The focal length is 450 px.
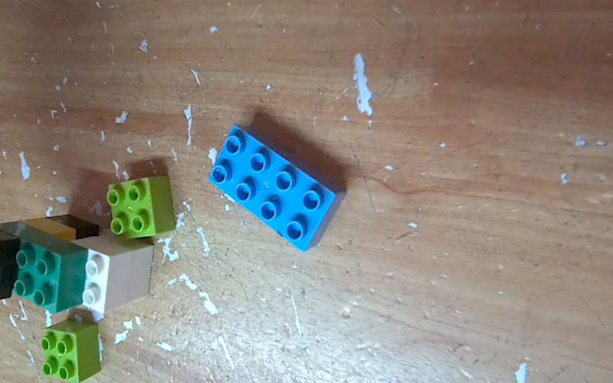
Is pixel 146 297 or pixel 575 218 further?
pixel 146 297

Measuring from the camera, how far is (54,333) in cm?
28.5

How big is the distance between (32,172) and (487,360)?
1.024 feet

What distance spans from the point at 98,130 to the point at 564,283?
269mm

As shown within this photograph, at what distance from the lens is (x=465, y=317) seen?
21.3cm

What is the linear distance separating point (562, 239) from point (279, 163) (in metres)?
0.12

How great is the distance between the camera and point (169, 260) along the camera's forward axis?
272mm

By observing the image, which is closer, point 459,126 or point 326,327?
point 459,126

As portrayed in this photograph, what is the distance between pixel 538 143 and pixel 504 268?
0.05m

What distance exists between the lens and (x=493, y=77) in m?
0.20

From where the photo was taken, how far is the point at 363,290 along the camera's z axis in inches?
9.02

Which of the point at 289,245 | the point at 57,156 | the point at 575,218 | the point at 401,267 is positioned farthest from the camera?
the point at 57,156

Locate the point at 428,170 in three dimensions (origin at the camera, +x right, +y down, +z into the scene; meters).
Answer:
(0.055, -0.009, 0.215)

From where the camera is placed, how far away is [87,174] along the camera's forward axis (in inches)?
11.49

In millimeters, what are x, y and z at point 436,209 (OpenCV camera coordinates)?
(58, 8, 215)

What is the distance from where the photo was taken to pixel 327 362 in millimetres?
238

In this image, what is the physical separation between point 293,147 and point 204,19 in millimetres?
88

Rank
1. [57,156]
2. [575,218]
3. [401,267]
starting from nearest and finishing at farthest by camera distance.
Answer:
[575,218], [401,267], [57,156]

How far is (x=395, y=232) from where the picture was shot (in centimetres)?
22.2

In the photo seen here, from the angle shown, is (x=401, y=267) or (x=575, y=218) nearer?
(x=575, y=218)

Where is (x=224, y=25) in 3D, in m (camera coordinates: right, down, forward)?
(-0.047, -0.087, 0.249)

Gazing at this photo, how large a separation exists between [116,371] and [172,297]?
73 millimetres

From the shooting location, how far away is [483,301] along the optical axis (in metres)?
0.21
